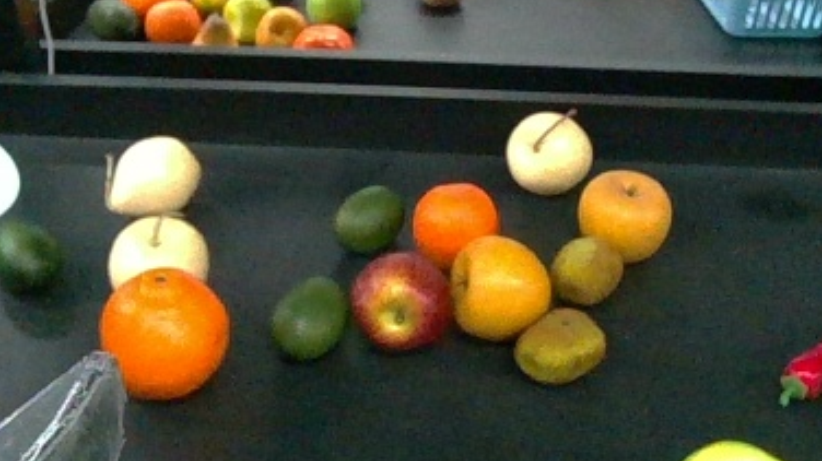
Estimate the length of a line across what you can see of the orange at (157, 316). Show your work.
Physical size ~ 9.7 cm
Edge pixels: (135, 276), (196, 387)
Size in the image = sqrt((196 - 135)**2 + (387 - 276)**2) = 127 px
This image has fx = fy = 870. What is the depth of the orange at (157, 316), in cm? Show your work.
Depth = focal length * physical size / size in the image = 870 * 9.7 / 127 = 66.4 cm
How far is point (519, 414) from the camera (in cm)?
66.6
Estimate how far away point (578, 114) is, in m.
1.003
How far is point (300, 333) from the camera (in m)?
0.702
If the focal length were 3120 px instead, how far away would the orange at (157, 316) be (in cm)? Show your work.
Depth = focal length * physical size / size in the image = 3120 * 9.7 / 127 = 238.3 cm
